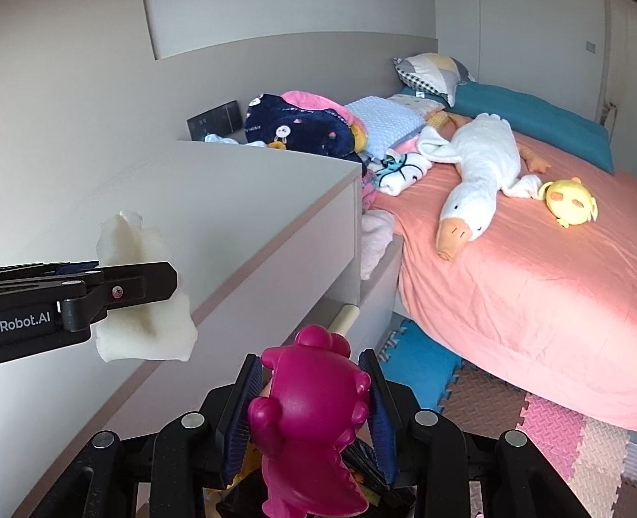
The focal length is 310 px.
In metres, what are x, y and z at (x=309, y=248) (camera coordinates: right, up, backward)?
(-0.011, 0.014, -0.394)

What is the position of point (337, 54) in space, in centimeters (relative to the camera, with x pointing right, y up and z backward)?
(8.0, 84.0, -106.0)

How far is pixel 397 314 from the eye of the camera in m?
1.06

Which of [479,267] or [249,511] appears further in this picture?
[479,267]

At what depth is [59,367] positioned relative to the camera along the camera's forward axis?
0.676 ft

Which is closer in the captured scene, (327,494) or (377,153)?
(327,494)

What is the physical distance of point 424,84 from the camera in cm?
150.9

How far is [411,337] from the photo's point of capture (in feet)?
3.46

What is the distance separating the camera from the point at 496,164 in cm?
82.9

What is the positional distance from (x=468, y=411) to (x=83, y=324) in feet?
3.37

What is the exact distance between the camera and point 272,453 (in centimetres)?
7.8

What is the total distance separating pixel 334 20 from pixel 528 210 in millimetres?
1016

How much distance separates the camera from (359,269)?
0.58m

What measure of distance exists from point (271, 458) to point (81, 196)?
0.67 m

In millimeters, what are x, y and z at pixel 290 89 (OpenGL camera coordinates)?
(-90, 575, -926)

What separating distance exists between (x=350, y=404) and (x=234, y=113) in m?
0.86

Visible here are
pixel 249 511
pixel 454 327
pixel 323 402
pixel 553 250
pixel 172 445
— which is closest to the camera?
pixel 172 445

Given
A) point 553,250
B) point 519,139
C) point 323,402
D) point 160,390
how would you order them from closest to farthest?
1. point 323,402
2. point 160,390
3. point 553,250
4. point 519,139

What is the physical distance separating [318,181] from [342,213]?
63 millimetres

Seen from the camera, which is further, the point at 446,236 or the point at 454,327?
the point at 454,327

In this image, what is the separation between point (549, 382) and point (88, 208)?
50.56 inches

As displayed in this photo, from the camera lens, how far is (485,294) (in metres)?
0.73

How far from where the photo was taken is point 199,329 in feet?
0.86
